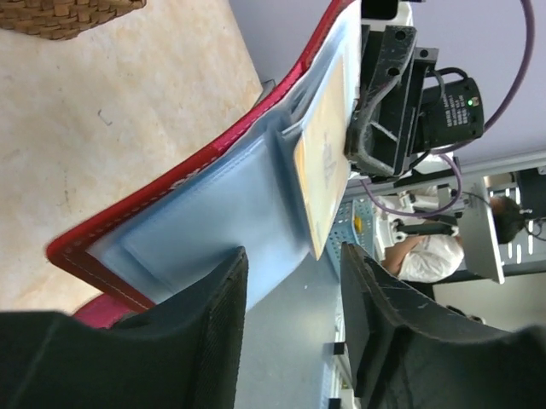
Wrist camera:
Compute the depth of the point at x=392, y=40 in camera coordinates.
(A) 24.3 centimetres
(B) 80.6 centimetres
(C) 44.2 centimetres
(A)

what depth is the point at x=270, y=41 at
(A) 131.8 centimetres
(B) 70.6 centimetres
(B)

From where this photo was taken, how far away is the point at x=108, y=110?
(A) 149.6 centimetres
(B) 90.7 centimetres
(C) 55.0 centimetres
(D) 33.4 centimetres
(D)

